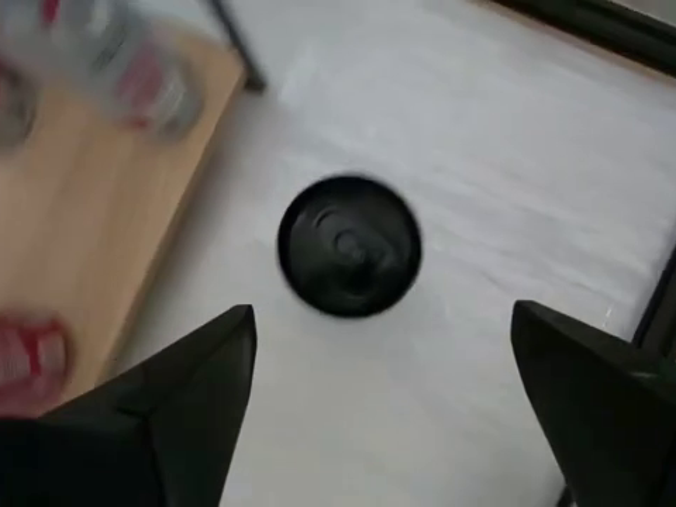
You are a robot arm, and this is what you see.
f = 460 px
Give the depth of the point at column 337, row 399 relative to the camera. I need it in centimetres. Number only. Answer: 31
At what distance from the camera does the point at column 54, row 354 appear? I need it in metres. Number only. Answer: 0.27
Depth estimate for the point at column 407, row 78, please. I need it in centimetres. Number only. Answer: 32
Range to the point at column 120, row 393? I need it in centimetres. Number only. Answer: 6
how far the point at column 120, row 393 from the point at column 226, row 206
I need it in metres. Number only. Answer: 0.28
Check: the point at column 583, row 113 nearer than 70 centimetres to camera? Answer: yep
